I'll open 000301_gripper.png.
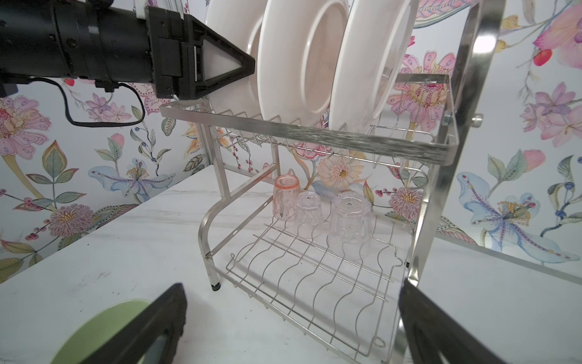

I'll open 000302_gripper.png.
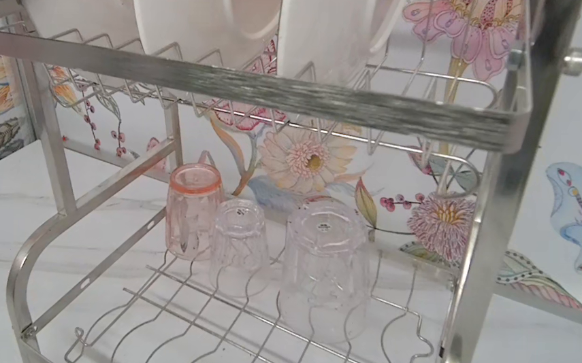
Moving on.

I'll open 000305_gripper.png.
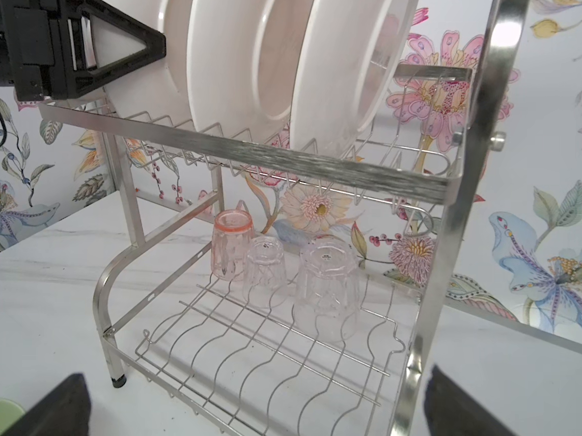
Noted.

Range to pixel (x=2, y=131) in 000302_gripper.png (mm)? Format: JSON {"result_mm": 776}
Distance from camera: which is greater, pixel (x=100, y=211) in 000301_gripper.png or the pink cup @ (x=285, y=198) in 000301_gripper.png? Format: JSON {"result": "pixel (x=100, y=211) in 000301_gripper.png"}
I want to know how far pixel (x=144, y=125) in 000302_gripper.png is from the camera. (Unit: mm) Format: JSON {"result_mm": 740}
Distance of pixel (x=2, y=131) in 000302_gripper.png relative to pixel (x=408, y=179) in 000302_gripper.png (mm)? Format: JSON {"result_mm": 709}
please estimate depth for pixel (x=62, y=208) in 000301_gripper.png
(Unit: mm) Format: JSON {"result_mm": 568}
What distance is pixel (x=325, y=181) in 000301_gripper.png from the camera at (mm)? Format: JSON {"result_mm": 667}
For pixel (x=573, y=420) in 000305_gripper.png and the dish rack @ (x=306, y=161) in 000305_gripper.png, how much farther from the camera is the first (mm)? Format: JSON {"result_mm": 265}
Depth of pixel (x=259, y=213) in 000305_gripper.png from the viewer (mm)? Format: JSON {"result_mm": 718}
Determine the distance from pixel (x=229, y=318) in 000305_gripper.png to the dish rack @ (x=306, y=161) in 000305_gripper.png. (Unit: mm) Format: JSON {"result_mm": 398}
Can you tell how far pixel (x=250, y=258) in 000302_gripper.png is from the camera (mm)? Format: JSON {"result_mm": 449}
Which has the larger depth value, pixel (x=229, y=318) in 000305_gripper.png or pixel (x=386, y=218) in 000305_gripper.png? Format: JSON {"result": "pixel (x=386, y=218) in 000305_gripper.png"}
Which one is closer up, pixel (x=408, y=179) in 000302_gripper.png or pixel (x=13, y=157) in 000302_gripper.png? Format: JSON {"result": "pixel (x=408, y=179) in 000302_gripper.png"}
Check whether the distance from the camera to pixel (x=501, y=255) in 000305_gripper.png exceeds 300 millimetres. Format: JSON {"result": true}
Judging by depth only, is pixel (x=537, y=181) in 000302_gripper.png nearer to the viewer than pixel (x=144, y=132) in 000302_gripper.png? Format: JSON {"result": true}
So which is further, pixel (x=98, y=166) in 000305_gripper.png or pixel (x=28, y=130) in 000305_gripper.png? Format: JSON {"result": "pixel (x=98, y=166) in 000305_gripper.png"}
